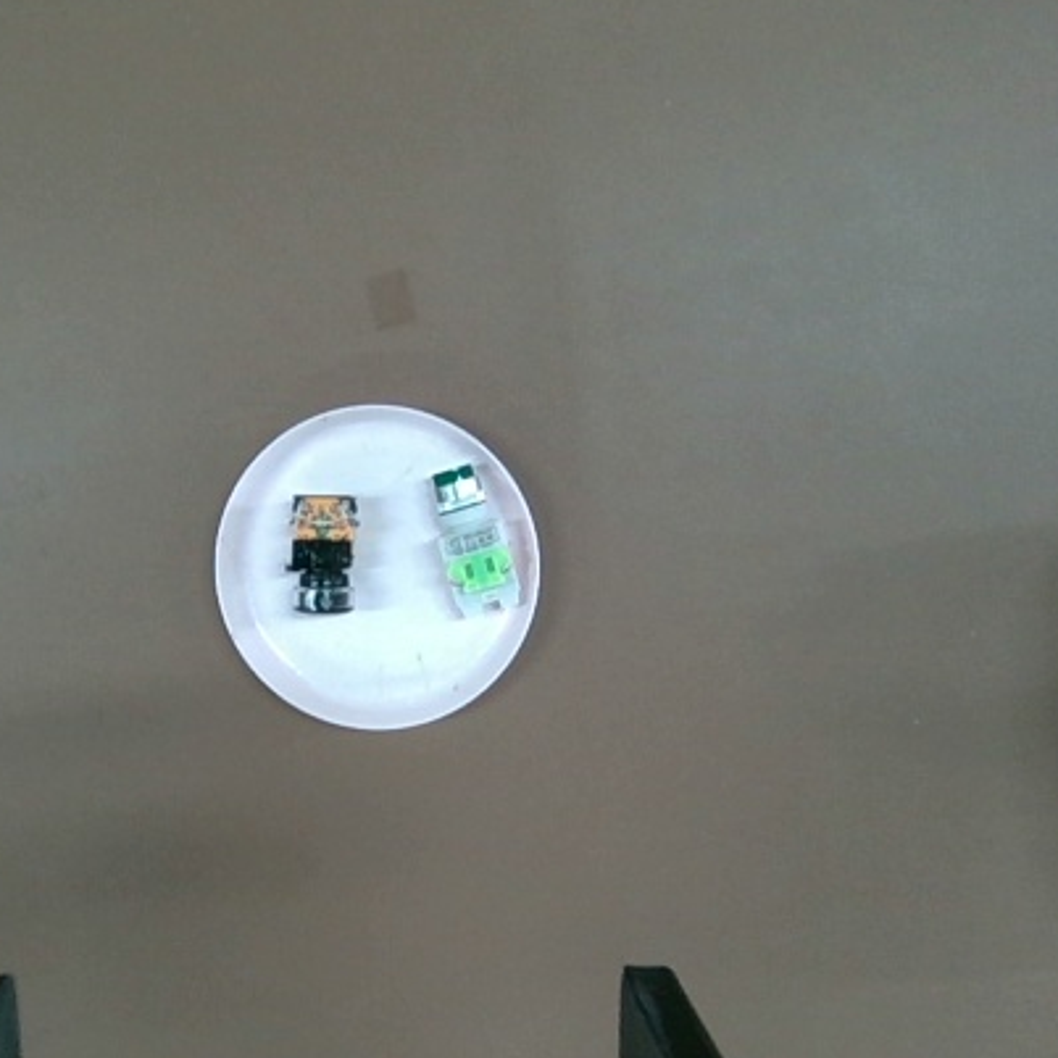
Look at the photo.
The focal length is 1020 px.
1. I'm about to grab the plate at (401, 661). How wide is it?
18.5 cm.
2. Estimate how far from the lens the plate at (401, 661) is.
59.9 cm.
